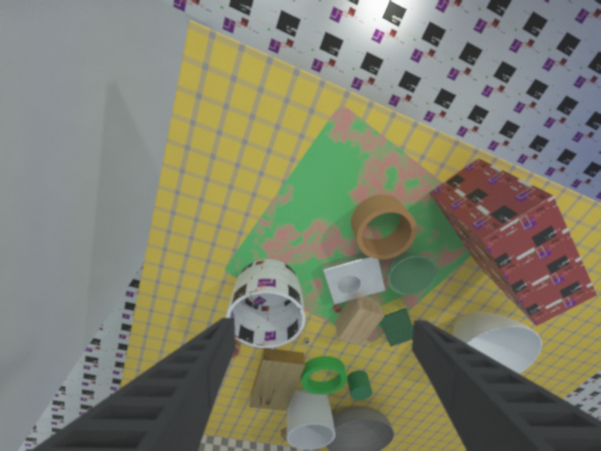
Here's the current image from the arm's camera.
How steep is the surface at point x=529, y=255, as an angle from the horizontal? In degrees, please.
Roughly 0 degrees
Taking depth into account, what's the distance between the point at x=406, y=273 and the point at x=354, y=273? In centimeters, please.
Roughly 9.9 centimeters
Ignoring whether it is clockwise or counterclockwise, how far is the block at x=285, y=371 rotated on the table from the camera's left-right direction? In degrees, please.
Roughly 75 degrees
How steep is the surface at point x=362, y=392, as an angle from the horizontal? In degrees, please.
Roughly 0 degrees
